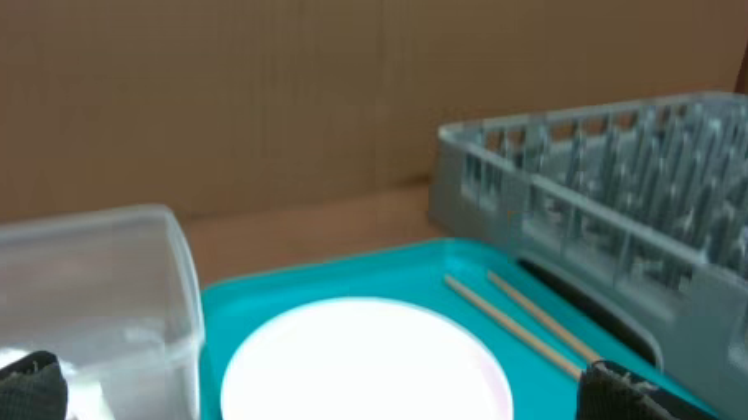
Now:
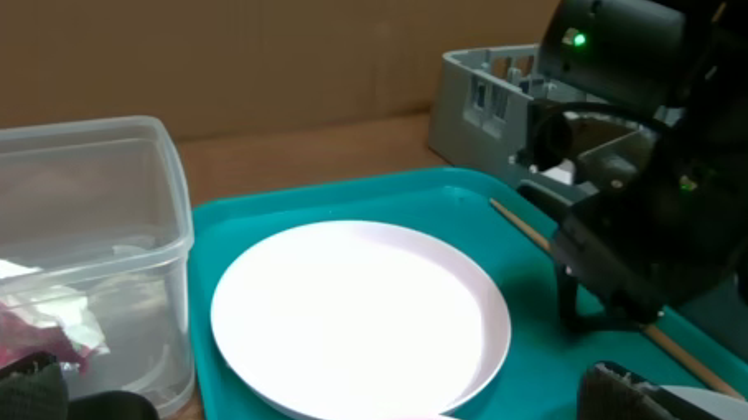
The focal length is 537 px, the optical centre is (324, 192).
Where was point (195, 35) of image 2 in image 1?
[203, 121]
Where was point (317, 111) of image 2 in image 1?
[320, 186]
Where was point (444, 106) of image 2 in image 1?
[441, 180]
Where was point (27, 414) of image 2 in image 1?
on the gripper
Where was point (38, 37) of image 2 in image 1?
[57, 128]
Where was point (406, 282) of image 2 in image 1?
[409, 360]
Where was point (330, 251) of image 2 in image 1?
[335, 330]
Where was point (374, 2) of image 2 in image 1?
[372, 83]
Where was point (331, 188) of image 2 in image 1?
[336, 265]
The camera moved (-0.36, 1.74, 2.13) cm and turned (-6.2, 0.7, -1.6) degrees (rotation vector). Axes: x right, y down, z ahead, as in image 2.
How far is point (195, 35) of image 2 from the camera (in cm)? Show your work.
In image 1: (203, 121)
Lens distortion: small
With the camera's turn undone = (203, 121) rotated by (6.2, -0.7, 1.6) degrees = (196, 57)
Disparity in y = 57 − 35 = 22 px
Pixels from centre = 57 − 192 = -135 px
Depth = (focal length × move down − pixels from centre × move ahead) / disparity = (537 × 1.74 − (-135) × 2.13) / 22 = (934.38 − (-287.55)) / 22 = 1221.93 / 22 = 55.5 cm
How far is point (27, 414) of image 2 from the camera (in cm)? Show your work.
In image 1: it moves with the camera, so can't triangulate
Depth ≈ 8.3 cm
